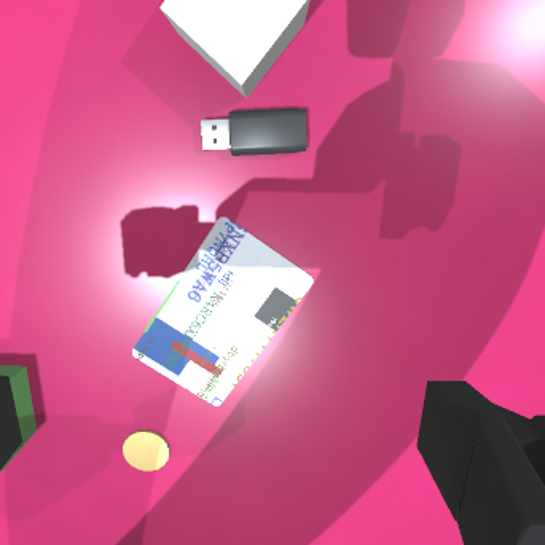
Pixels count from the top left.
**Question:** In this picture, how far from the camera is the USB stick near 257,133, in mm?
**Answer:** 189 millimetres.

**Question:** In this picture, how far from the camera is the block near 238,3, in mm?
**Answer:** 154 millimetres.

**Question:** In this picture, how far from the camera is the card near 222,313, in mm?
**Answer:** 216 millimetres.

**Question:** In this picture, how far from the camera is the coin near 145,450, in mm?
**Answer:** 234 millimetres.

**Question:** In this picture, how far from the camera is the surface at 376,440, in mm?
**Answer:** 235 millimetres.

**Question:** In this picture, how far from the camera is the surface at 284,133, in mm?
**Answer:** 189 millimetres.

